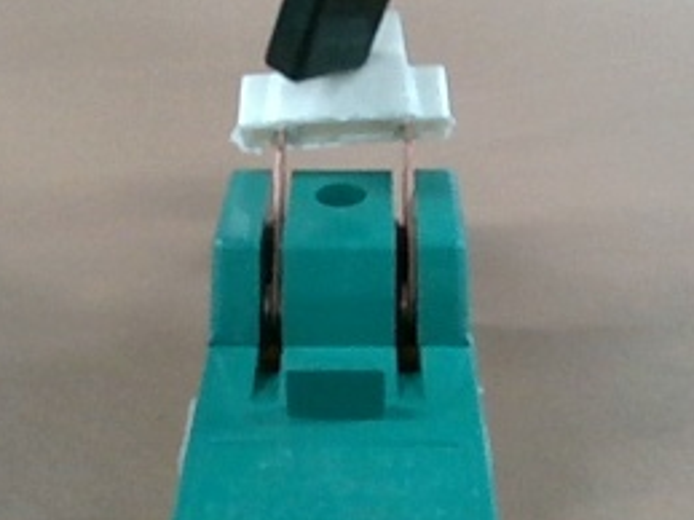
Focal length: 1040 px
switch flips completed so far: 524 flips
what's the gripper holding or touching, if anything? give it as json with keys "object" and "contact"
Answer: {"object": "white handle of the switch", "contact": "looks like it's touching or right in front, hard to be sure"}
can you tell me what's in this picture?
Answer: a green knife switch with two copper-coloured blades and a white handle sits on a plain brownish surface, with a black gripper part at the top.
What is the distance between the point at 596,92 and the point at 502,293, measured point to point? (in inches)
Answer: 5.1 inches or so.
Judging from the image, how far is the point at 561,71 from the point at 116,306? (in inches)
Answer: 7.6 inches or so.
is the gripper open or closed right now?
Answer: can't tell from this view
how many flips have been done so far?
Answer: 524 flips
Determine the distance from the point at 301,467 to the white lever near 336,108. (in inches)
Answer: That's roughly 3.0 inches.
